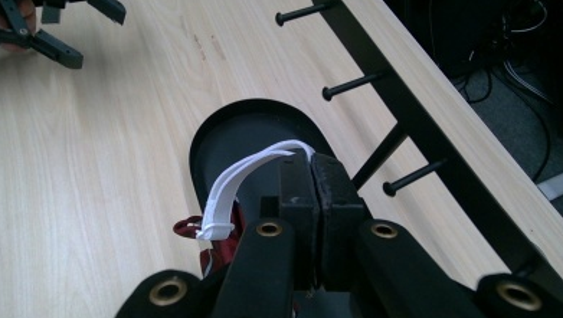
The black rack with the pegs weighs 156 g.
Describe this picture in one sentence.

A black gripper holds a white strap attached to something dark red over a black, round-ended container on a light wooden table, with a black bar carrying several pegs alongside.

Check whether the distance from the camera to the pegs located at (353, 84) is below 100 millimetres.

nope

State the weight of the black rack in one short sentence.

The black rack weighs 156 g.

Tell me how far into the scene pixel (533, 13) sits, measured from the camera.

1287 millimetres

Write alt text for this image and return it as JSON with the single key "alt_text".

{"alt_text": "Close view of a black robotic gripper grasping a white band above a dark container on a pale wood-grain table, next to a black rack with pegs."}

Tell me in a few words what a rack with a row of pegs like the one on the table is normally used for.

Hanging things up

Who is nearer to the camera, pixel (136, 46) or pixel (13, 255)?

pixel (13, 255)

Find the depth of pixel (97, 128).

358 millimetres

